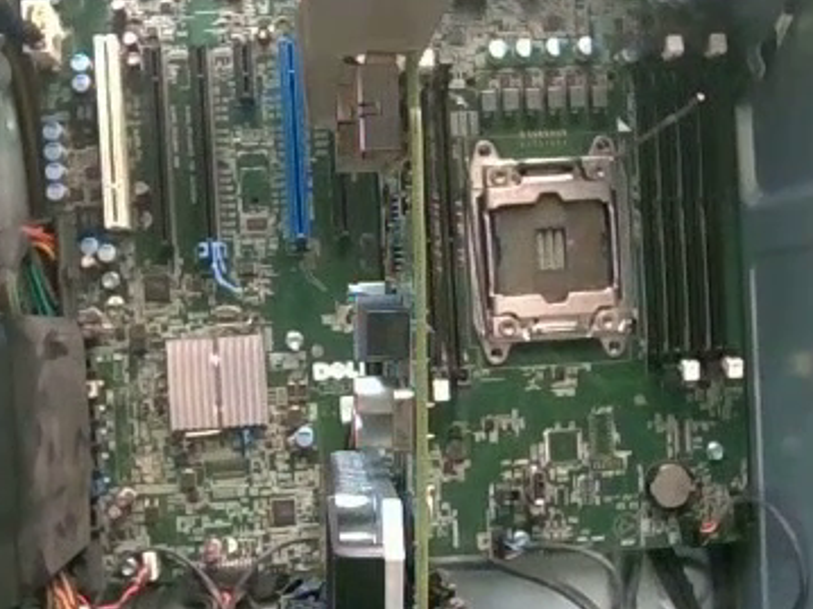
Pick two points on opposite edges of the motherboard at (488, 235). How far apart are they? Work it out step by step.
True size ~ 30.9 cm
Endpoints: (56, 278), (733, 212)
Size in the image = sqrt((733 - 56)**2 + (278 - 212)**2) = 680 px
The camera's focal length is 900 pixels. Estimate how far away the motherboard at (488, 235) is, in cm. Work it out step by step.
Depth = focal length * true size / size in the image = 900 * 30.9 / 680 = 40.9 cm
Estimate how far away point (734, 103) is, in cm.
41.2
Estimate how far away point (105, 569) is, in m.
0.407
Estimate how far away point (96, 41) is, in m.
0.389
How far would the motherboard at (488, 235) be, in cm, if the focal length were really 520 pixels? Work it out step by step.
Depth = focal length * true size / size in the image = 520 * 30.9 / 680 = 23.6 cm
